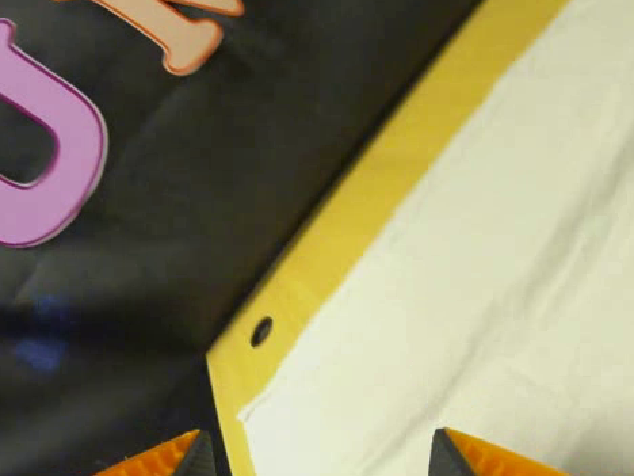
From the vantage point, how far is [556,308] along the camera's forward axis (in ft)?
0.88

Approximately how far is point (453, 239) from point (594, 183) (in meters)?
0.16

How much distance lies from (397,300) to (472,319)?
0.11 metres

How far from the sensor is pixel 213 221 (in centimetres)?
66.0

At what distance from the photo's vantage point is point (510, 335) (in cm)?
28.6

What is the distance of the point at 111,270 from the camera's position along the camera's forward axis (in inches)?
23.74

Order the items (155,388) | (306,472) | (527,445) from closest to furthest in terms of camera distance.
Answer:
(527,445), (306,472), (155,388)

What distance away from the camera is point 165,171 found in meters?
0.59

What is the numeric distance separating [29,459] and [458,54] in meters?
1.10

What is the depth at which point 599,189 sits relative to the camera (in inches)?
11.44

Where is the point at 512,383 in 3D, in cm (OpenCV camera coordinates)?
(13.4, 11.1, 25.9)

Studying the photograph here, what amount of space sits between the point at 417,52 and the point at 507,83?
265 millimetres

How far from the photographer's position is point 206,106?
0.60m

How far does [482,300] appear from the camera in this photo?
13.03 inches

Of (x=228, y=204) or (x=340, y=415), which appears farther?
(x=228, y=204)

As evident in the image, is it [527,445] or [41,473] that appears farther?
[41,473]

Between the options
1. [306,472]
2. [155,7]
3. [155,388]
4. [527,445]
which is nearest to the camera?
[527,445]

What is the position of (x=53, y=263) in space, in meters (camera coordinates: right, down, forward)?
(-0.387, 0.039, 0.552)

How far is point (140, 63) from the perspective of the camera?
20.86 inches

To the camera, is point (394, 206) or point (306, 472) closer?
point (306, 472)

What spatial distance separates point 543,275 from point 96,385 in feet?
2.18

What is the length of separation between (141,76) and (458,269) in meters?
0.50

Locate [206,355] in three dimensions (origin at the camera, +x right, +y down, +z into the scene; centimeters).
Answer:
(-20.1, 24.1, 74.1)
